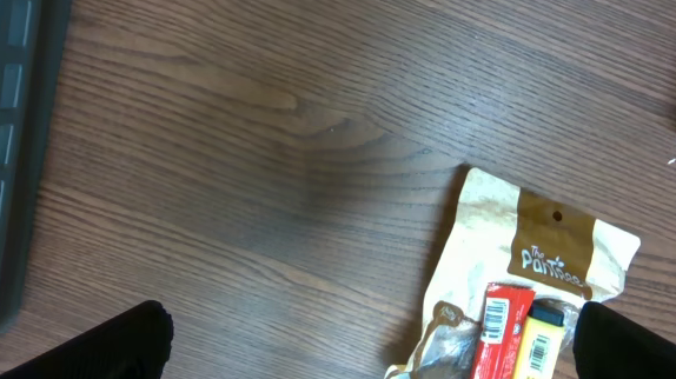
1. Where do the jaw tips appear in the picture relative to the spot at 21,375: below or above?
above
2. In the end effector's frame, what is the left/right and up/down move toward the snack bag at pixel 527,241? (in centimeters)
right: 11.2, down: 7.6
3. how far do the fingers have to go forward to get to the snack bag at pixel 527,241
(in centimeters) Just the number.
14.8
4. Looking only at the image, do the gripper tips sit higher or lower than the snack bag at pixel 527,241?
lower
